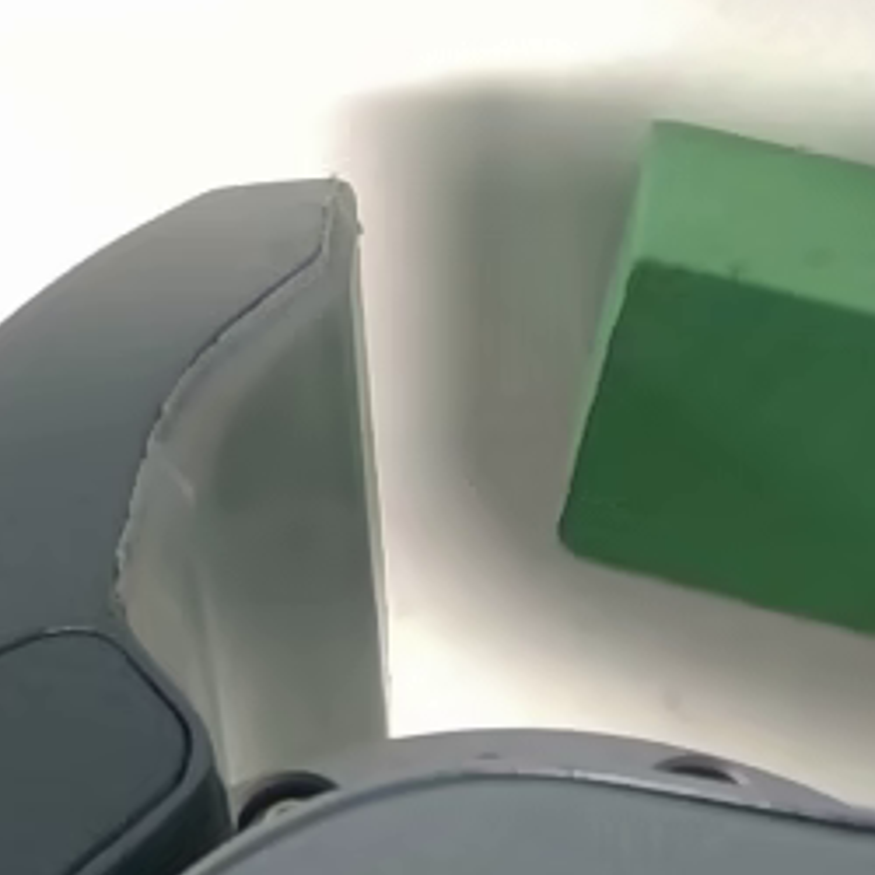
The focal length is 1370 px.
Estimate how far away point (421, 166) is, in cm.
18.3
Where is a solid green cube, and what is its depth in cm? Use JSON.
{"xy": [813, 337], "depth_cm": 13.8}
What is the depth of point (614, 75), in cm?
17.0
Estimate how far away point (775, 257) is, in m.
0.14
